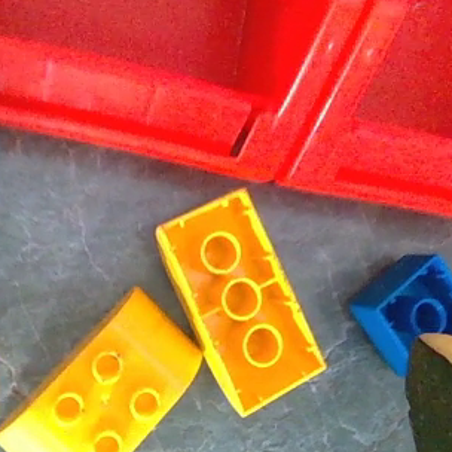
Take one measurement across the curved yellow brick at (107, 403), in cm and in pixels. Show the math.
Actual span ≈ 3.2 cm
Endpoints: (65, 364), (143, 437)
Span in the image = √((143 − 65)² + (437 − 364)²) = 107 px
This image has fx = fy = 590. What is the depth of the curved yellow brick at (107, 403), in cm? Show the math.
Distance from the camera = focal length × actual span / span in the image = 590 × 3.2 / 107 = 17.6 cm
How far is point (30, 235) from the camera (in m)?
0.195
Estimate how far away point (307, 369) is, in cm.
18.6
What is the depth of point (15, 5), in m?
0.203
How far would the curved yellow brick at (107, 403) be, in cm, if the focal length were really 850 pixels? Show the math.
Distance from the camera = focal length × actual span / span in the image = 850 × 3.2 / 107 = 25.4 cm
